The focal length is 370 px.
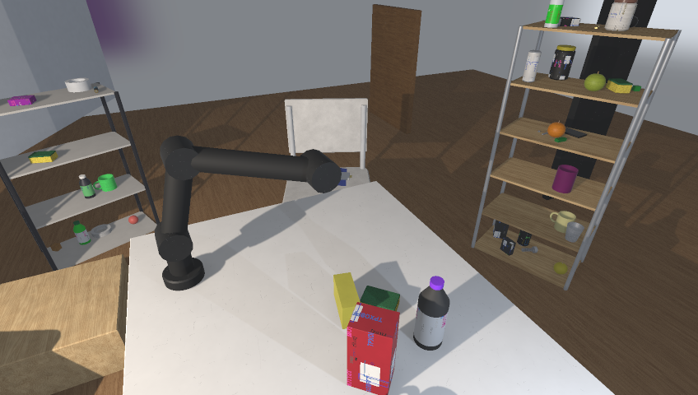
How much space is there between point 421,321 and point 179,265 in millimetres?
652

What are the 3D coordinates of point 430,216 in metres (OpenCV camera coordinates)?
(0.542, 0.129, 2.489)

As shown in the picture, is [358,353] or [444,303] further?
[444,303]

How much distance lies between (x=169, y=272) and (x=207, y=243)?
18.5 centimetres

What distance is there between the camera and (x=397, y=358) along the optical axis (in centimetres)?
84.7

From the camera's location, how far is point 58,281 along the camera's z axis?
1.655 metres

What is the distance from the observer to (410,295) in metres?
1.011

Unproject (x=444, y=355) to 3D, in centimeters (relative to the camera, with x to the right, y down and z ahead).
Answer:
(21.8, 36.2, 85.5)

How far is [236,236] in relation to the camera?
1.237 m

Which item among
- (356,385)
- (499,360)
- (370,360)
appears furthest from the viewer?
(499,360)

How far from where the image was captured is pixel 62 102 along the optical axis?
5.838 feet

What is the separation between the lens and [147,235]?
124.1cm

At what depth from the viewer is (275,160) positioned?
2.951ft

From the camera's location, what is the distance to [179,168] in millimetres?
877

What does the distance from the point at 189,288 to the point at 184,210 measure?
0.236 metres

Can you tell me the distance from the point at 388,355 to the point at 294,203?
81.4 centimetres
